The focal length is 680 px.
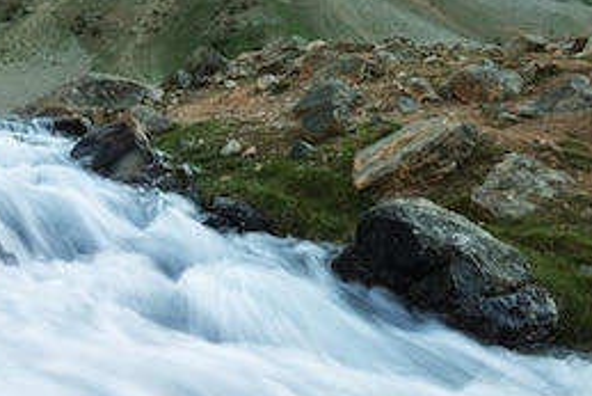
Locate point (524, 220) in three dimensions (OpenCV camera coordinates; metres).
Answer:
(3.57, 0.34, 11.86)

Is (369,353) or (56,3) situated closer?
(369,353)

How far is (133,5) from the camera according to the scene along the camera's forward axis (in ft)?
239

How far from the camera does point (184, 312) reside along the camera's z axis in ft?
32.3

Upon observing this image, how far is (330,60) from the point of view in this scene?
2297 cm

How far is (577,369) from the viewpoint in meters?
9.23

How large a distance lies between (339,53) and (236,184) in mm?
11948

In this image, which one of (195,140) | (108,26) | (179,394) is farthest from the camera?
(108,26)

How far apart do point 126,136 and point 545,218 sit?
8916 mm

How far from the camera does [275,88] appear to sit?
2201 centimetres

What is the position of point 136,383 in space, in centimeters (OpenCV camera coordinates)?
(-181, 208, 760)

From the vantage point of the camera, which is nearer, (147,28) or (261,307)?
(261,307)

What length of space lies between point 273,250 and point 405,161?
3056mm

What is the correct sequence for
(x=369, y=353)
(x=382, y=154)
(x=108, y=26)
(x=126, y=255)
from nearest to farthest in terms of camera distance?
(x=369, y=353) → (x=126, y=255) → (x=382, y=154) → (x=108, y=26)

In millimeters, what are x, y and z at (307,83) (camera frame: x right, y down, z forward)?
(281, -3586, 21587)

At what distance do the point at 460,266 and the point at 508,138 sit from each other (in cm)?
583

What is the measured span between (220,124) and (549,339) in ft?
35.0

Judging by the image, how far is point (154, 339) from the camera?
351 inches

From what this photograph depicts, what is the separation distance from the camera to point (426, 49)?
27.7 meters

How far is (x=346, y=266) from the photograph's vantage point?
10770 millimetres

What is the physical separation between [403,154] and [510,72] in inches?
296

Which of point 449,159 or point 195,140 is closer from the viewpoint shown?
point 449,159

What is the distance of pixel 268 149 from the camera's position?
15.9 m
